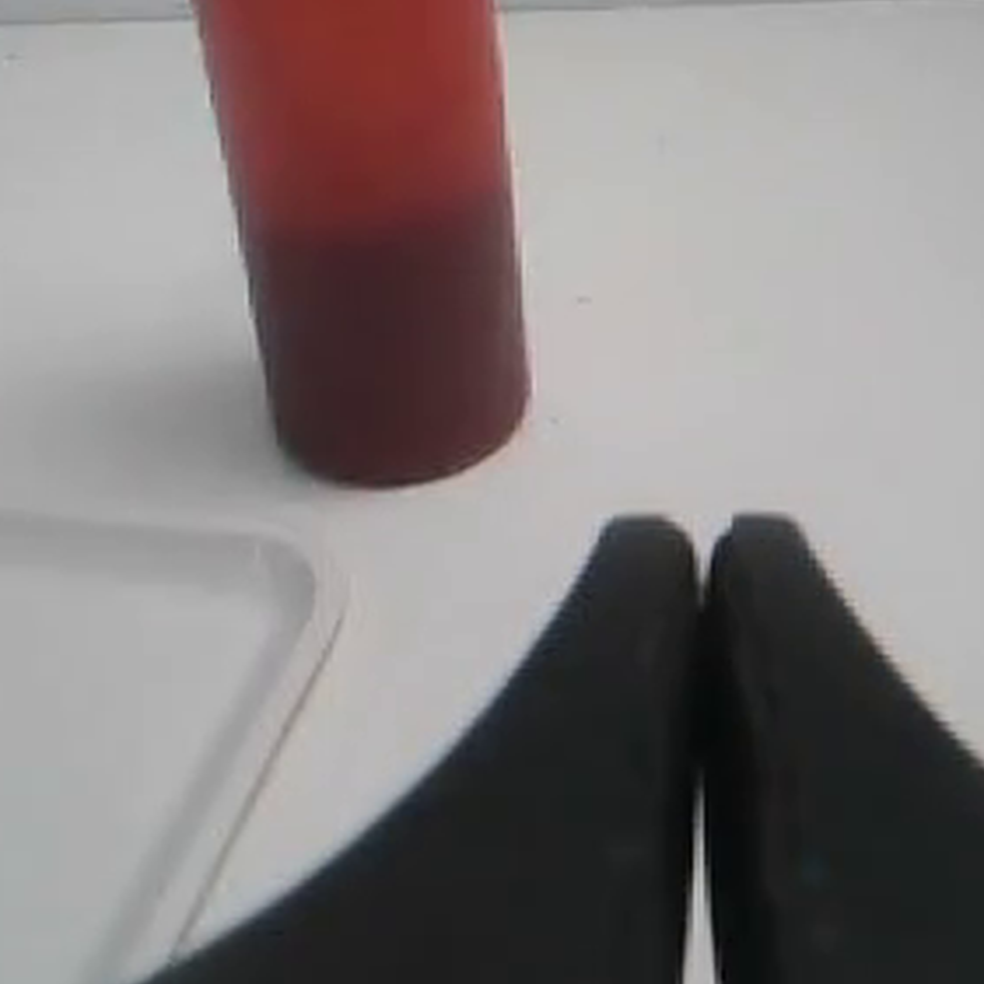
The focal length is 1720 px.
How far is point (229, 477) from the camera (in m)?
0.461
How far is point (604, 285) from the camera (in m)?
0.540
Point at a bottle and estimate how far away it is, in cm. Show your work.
Position in the image: (355, 106)
Edge pixels: (209, 71), (494, 31)
Size in pixels = √((494 − 209)² + (71 − 31)²) = 288 px
Actual size ≈ 6.8 cm
Depth = focal length × actual size ÷ size in pixels = 1720 × 6.8 ÷ 288 = 40.6 cm
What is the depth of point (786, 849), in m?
0.075
